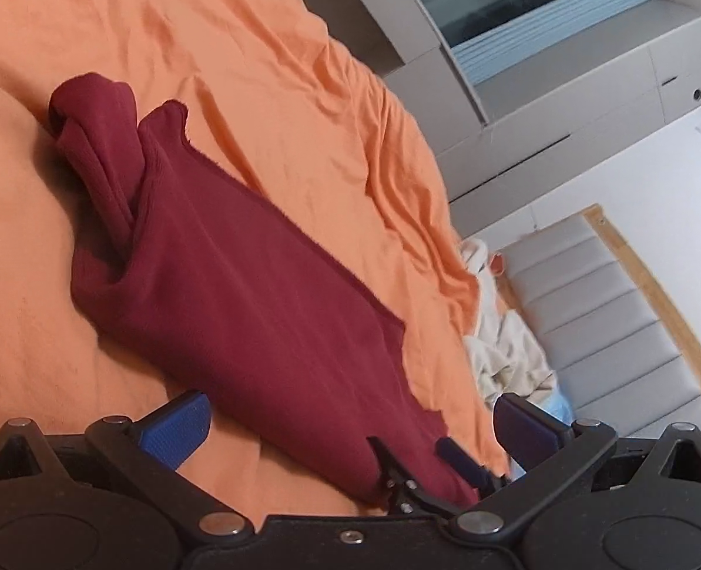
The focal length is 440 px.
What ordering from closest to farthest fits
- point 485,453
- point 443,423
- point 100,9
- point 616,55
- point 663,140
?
point 100,9 → point 443,423 → point 485,453 → point 616,55 → point 663,140

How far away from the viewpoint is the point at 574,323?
4.589 ft

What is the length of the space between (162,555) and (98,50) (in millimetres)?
381

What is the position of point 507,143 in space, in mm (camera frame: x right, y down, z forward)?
(764, -694, 1976)

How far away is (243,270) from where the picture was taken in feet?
0.911

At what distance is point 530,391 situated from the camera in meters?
0.886

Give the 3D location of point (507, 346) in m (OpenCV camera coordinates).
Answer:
(0.380, 0.149, 1.009)

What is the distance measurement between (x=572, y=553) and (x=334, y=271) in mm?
404

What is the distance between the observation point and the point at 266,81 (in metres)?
0.652

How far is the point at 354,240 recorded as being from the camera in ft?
2.102

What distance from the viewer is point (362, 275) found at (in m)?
0.606

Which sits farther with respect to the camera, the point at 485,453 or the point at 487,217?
the point at 487,217

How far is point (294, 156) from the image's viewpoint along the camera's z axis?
0.578 meters

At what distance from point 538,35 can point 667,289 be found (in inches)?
60.39

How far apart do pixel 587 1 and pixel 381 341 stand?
2.556 m

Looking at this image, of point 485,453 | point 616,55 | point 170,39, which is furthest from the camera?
point 616,55

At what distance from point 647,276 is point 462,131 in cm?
105.5

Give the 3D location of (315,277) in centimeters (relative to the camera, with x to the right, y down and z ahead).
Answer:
(-3.1, -0.6, 39.1)

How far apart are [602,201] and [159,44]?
7.021 feet

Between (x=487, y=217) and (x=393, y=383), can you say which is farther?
(x=487, y=217)

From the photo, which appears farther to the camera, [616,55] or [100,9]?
[616,55]

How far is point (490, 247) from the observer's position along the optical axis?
2235mm

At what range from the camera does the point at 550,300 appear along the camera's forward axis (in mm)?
1505
